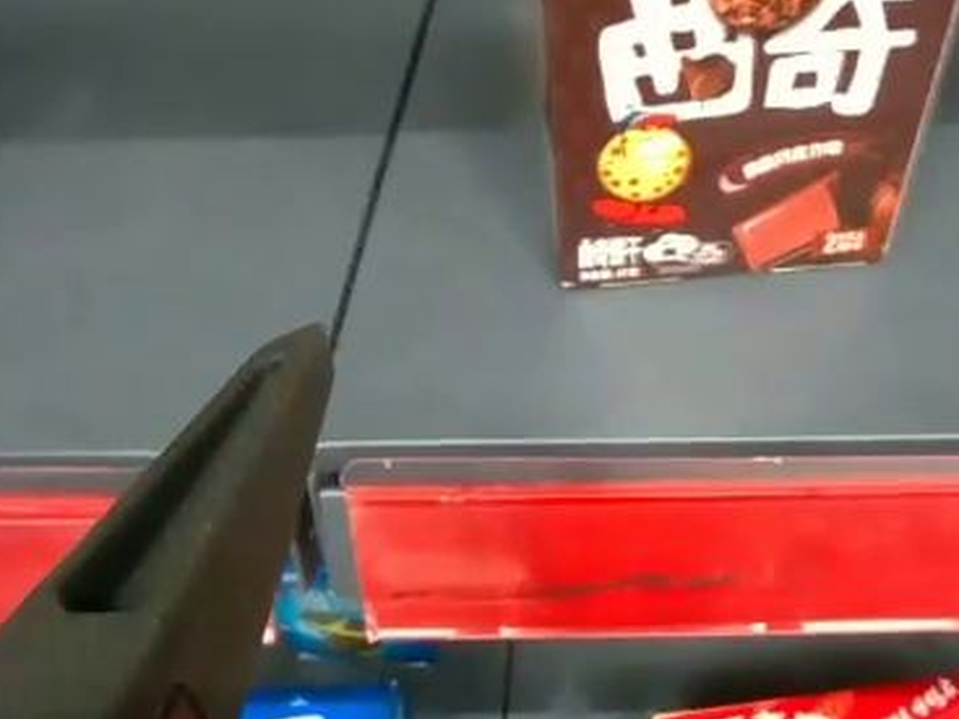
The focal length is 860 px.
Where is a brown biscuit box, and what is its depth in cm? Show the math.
Pixel: (744, 27)
Edge pixels: (548, 100), (931, 100)
Size in the image = 931 - 548 = 383 px
True size: about 9.2 cm
Distance = focal length * true size / size in the image = 860 * 9.2 / 383 = 20.7 cm
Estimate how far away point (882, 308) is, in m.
0.23
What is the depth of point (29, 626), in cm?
7.1
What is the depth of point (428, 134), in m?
0.29
